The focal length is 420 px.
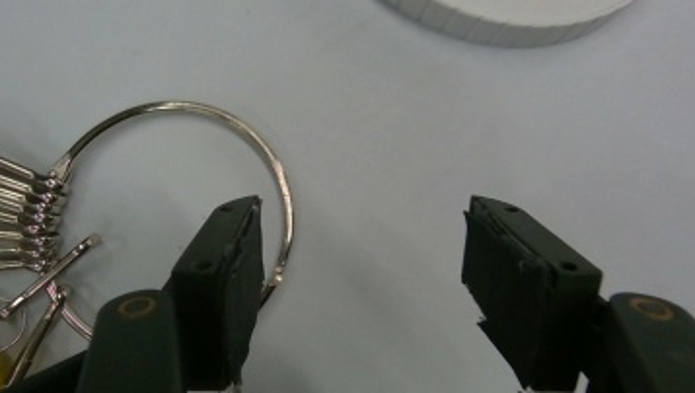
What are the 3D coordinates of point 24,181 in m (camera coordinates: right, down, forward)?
(-0.107, -0.005, 0.134)

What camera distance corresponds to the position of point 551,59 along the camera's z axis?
18.4cm

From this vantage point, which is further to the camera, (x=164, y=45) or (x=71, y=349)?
(x=164, y=45)

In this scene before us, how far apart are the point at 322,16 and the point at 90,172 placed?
10.5 cm

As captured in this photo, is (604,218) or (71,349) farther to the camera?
(604,218)

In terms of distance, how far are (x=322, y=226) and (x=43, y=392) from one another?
0.105 meters

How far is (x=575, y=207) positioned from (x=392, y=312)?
3.42 inches

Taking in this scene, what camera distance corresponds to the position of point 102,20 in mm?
155

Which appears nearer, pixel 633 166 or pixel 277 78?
pixel 277 78

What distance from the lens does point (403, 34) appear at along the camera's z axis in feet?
0.572

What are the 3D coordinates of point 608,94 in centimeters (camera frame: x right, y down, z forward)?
(11.1, -4.4, 18.6)

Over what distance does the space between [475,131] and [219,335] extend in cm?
13.5

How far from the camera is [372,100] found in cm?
16.7

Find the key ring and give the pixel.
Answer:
[199, 193]

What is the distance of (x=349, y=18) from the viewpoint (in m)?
0.171

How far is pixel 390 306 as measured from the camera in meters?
0.155

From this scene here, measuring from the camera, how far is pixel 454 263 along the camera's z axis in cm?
16.2

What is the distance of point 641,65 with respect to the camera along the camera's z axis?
191 millimetres
